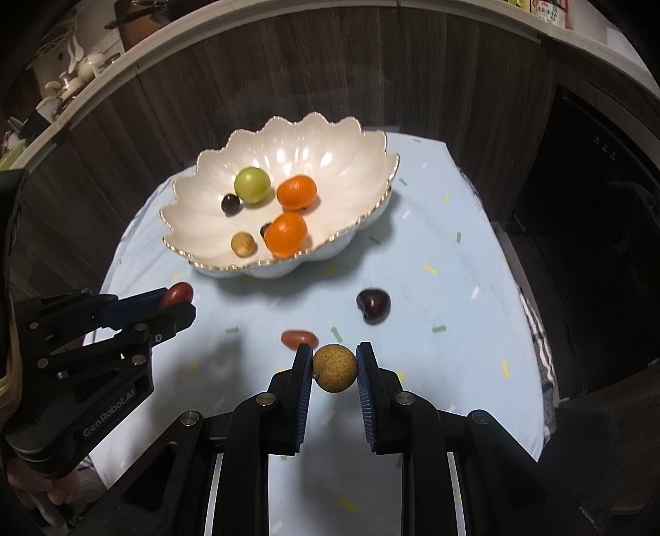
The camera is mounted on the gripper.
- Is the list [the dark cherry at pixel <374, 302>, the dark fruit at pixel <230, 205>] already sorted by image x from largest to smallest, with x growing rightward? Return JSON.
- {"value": "yes"}
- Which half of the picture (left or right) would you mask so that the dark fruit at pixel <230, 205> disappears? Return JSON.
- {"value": "left"}
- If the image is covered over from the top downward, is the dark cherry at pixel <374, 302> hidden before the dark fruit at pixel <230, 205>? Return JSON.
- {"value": "no"}
